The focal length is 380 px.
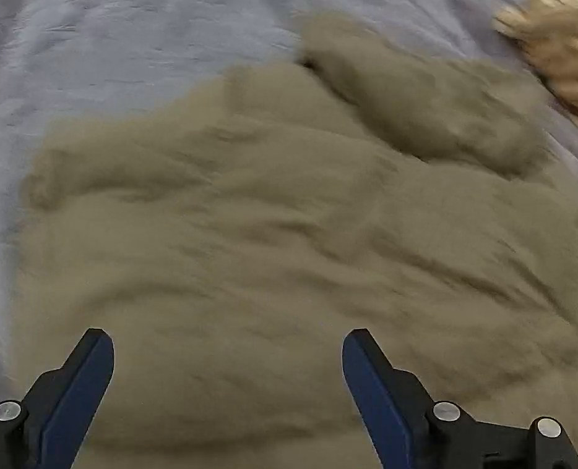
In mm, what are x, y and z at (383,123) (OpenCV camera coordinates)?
(66, -74, 247)

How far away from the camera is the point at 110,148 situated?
17.3cm

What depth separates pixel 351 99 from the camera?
0.816 feet

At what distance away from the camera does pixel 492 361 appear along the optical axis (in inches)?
7.79

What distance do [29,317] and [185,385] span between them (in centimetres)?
7.5

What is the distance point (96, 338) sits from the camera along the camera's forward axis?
0.094 m

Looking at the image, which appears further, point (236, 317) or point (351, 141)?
point (351, 141)

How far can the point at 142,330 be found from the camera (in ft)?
0.477

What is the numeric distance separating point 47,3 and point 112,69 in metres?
0.152

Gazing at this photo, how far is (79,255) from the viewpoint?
0.155 meters

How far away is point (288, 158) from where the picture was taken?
0.199 meters

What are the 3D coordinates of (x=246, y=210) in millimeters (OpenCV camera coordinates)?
(-20, -12, 182)

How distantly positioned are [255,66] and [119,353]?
0.195 meters

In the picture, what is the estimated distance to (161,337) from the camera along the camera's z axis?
5.77 inches

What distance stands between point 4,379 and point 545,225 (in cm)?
36.2

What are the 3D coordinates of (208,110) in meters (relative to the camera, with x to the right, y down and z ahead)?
(-0.046, -0.074, 0.214)

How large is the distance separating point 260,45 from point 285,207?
0.188 metres

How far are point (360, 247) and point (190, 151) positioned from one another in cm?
9.9

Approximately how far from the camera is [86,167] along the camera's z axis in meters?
0.172

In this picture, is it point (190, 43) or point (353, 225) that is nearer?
point (353, 225)

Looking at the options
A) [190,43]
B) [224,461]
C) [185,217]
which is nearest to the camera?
[224,461]

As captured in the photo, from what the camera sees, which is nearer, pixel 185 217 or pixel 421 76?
pixel 185 217

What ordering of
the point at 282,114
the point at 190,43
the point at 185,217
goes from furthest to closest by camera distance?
1. the point at 190,43
2. the point at 282,114
3. the point at 185,217
